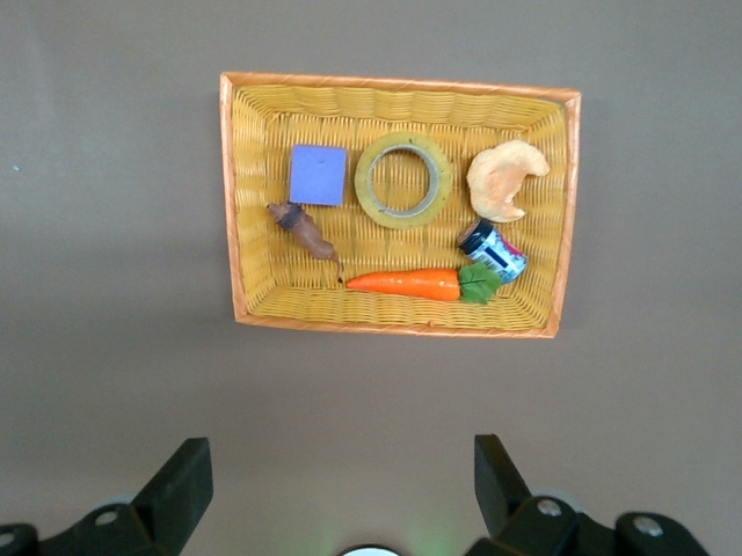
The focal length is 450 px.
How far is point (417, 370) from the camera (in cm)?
61.5
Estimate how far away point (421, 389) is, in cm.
62.1
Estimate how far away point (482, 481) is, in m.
0.137
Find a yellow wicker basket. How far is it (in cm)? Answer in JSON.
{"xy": [284, 289], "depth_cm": 58.2}
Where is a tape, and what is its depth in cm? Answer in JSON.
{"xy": [419, 144], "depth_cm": 50.2}
